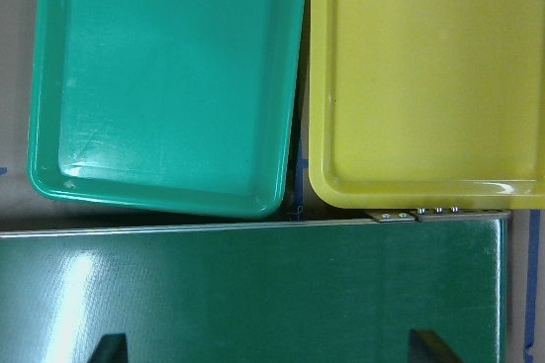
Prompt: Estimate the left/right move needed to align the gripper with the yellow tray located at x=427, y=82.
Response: Right by 0.180 m.

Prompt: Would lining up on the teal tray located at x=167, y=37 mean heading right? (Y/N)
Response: N.

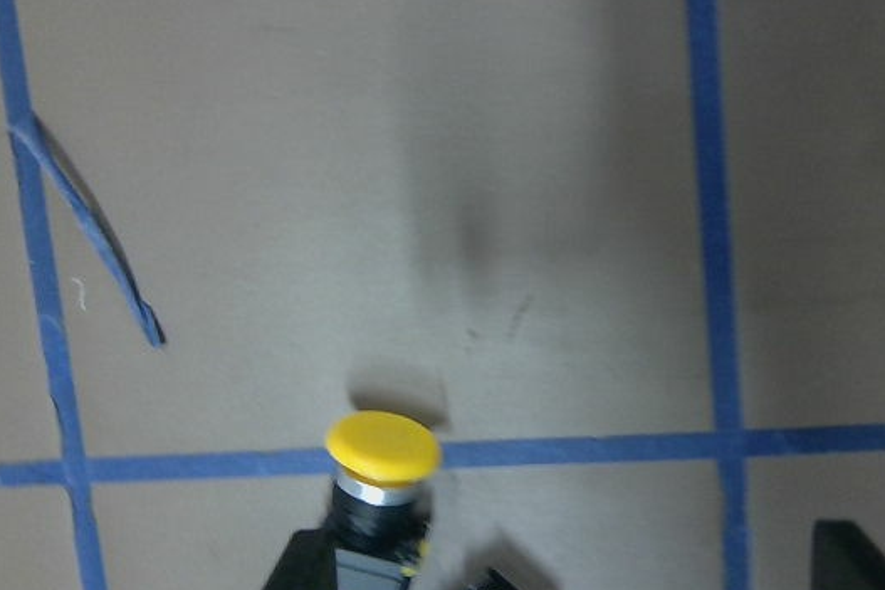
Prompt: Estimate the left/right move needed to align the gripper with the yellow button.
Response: Left by 0.052 m.

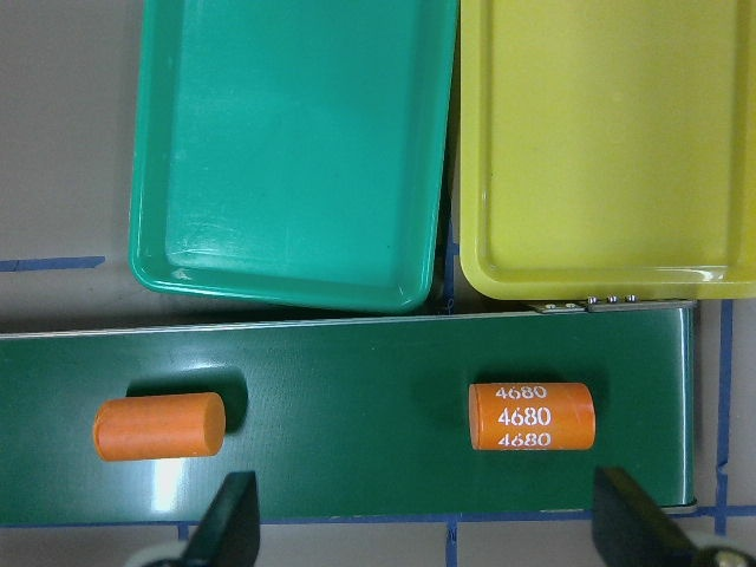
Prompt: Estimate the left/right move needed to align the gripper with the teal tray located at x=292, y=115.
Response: Left by 0.088 m.

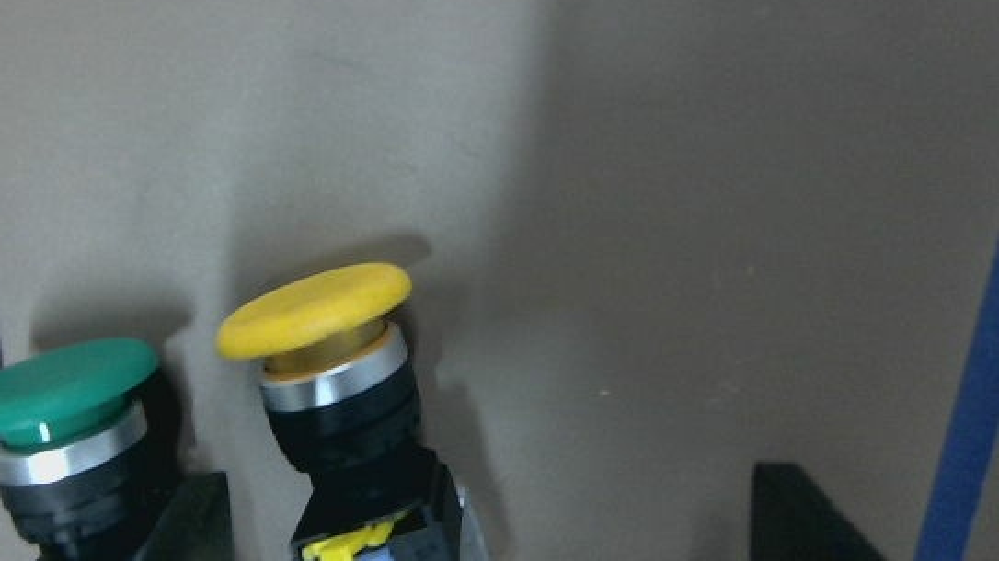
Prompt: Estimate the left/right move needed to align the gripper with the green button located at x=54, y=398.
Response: Left by 0.079 m.

